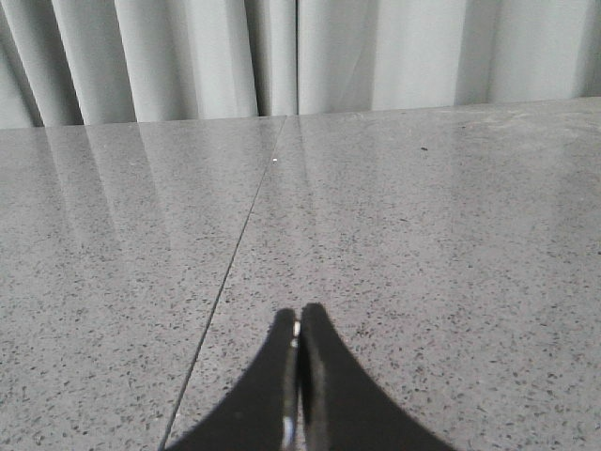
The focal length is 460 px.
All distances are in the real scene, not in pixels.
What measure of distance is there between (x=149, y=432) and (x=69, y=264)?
0.568ft

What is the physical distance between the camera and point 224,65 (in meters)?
0.66

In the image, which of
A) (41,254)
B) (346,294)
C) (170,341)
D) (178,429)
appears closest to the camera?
(178,429)

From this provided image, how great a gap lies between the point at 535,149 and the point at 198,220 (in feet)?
1.13

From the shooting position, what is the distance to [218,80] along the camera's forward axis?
0.68m

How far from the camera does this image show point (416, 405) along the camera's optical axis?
0.20 meters

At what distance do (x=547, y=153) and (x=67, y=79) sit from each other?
67.4cm

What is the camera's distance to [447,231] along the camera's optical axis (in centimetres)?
33.3

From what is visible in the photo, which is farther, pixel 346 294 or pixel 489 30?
pixel 489 30

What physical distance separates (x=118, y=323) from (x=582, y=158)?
0.43 m

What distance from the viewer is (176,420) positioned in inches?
7.83

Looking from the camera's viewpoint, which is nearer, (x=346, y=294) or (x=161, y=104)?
(x=346, y=294)

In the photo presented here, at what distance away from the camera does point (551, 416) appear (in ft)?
0.62

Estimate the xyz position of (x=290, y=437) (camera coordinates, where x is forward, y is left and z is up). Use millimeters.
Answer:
(63, 1, -30)

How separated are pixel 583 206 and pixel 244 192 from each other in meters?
0.28

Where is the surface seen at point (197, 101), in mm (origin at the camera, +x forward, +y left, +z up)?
(707, 152, 172)

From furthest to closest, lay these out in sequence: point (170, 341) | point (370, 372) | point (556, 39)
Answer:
point (556, 39), point (170, 341), point (370, 372)

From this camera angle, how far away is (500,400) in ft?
0.65

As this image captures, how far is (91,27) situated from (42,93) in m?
0.13

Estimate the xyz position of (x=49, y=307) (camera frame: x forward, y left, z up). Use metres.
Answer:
(0.281, 0.149, -0.056)

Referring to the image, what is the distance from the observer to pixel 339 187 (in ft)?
1.39

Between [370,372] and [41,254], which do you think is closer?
[370,372]

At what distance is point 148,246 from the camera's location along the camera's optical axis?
1.125 ft
